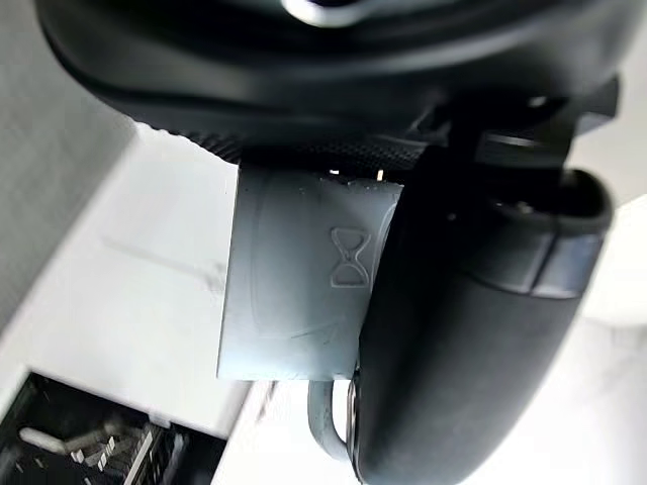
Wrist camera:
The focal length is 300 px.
- the spot at pixel (525, 144)/the spot at pixel (270, 203) farther from lens: the spot at pixel (270, 203)
- the spot at pixel (196, 423) depth from viewpoint: 85.3 cm
- depth to the spot at pixel (229, 425): 85.9 cm
- camera-to-spot at pixel (106, 364) distance: 87.1 cm
- the spot at pixel (45, 329) depth from viewpoint: 87.8 cm
- the spot at pixel (47, 413) depth value: 81.2 cm
- measured distance the spot at pixel (270, 203) to the spot at pixel (47, 413): 115.2 cm
